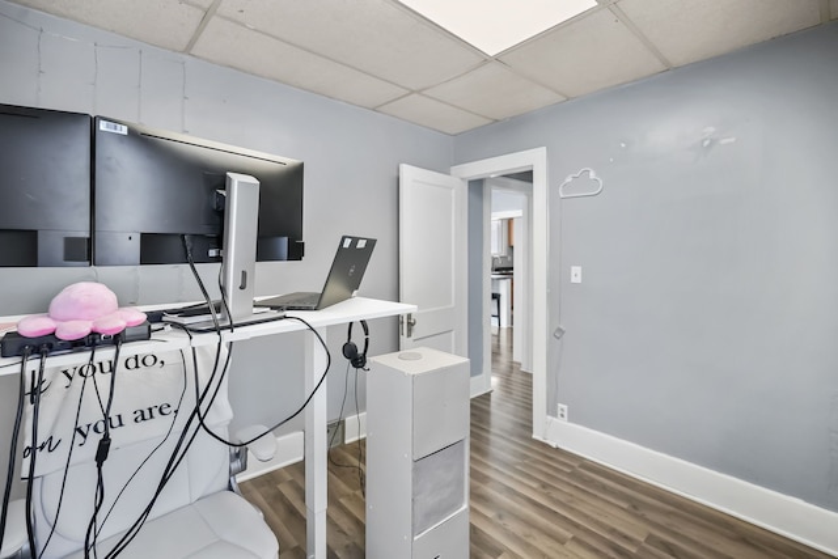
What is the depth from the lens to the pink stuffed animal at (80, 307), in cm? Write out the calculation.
Edge pixels: (16, 330), (145, 313)
Real size across the view ≈ 26.9 cm
Size in the image = √((145 − 16)² + (330 − 313)²) = 130 px
Focal length ≈ 400 px
Distance from the camera = focal length × real size ÷ size in the image = 400 × 26.9 ÷ 130 = 82.8 cm
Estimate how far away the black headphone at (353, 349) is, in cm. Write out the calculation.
Edge pixels: (361, 320), (357, 369)
Real size across the view ≈ 20.1 cm
Size in the image = √((361 − 357)² + (369 − 320)²) = 49 px
Distance from the camera = focal length × real size ÷ size in the image = 400 × 20.1 ÷ 49 = 164.1 cm
